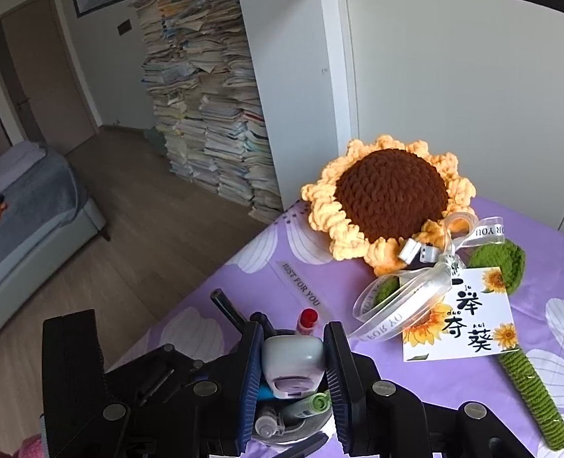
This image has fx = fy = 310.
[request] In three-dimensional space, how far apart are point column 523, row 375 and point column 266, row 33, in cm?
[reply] Around 75.2 centimeters, point to point.
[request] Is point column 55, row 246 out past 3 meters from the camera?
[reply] No.
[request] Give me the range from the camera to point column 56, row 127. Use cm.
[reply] The depth is 269.5 centimeters.
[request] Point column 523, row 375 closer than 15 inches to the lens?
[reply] Yes.
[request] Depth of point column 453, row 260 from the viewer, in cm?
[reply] The depth is 26.1 centimeters.
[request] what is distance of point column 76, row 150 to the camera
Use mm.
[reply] Close to 2768 millimeters.
